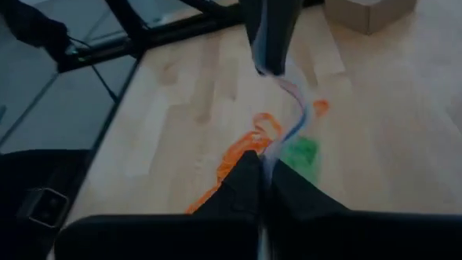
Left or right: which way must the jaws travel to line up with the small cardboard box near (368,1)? right
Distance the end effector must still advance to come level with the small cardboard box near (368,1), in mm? 340
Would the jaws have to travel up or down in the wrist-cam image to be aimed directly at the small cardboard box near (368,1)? up
